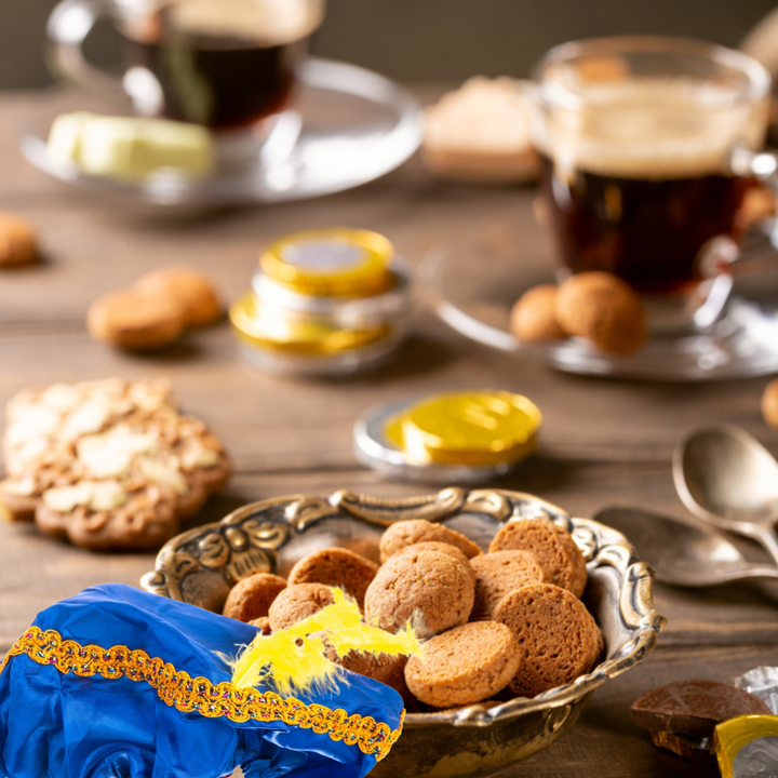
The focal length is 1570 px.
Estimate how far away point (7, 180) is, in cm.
56.2
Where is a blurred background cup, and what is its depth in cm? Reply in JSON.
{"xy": [652, 164], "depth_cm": 44.2}
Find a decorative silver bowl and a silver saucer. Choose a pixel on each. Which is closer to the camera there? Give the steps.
Decorative silver bowl: at (473, 518), depth ≈ 35.2 cm
Silver saucer: at (318, 159), depth ≈ 56.3 cm
Compare the depths: 35.2 < 56.3
Closer: decorative silver bowl
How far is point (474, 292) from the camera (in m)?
0.48
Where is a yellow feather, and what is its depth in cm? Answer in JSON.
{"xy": [310, 649], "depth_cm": 30.1}
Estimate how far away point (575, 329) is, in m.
0.44
